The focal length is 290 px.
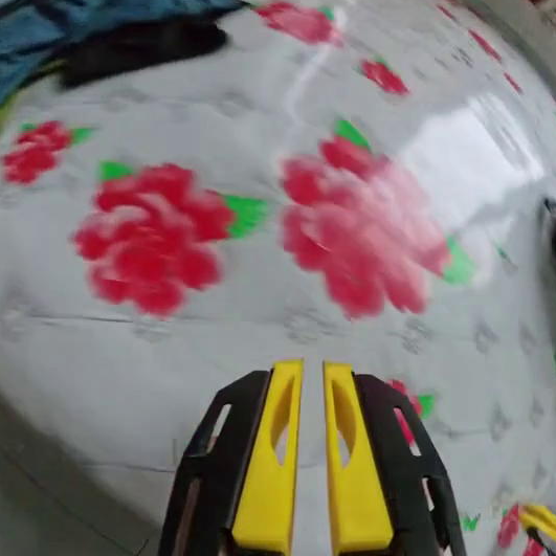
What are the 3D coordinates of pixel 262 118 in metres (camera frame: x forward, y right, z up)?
(0.288, -0.020, 0.163)

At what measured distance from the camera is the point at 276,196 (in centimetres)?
26.5

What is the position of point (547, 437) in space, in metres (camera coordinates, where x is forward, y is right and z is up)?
(0.293, 0.435, -0.226)

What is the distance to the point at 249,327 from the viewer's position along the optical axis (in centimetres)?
22.7

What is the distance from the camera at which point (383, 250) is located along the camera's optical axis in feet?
0.919

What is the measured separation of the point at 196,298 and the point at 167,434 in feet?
0.339

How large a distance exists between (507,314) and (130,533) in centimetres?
48.6

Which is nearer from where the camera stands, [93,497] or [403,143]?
[93,497]

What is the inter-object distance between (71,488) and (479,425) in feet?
1.367

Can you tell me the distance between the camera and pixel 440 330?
27.4cm

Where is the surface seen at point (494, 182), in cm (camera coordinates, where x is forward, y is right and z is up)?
(39.1, 33.2, 17.7)

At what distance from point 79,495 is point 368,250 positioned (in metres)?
0.327

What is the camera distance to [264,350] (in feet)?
0.736

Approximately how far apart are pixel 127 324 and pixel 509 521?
546 mm

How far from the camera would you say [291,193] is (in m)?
0.270

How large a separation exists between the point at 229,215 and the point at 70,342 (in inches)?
6.26

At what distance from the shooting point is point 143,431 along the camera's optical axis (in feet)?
0.610

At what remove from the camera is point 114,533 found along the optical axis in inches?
6.06

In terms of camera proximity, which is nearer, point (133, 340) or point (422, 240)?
point (133, 340)

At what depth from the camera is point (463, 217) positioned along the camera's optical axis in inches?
13.19
